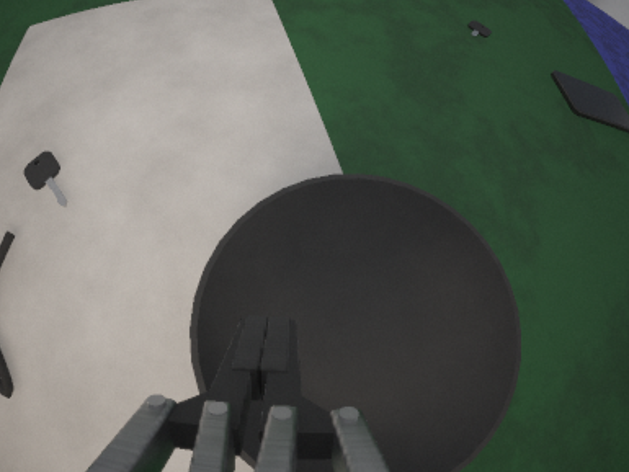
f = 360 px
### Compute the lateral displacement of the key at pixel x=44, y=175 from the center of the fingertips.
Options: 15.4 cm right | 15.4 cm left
15.4 cm left

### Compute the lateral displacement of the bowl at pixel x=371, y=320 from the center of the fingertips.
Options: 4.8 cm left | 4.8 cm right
4.8 cm right

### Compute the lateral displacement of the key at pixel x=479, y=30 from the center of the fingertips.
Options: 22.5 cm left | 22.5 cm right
22.5 cm right

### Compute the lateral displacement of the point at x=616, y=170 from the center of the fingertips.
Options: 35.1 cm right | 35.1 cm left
35.1 cm right

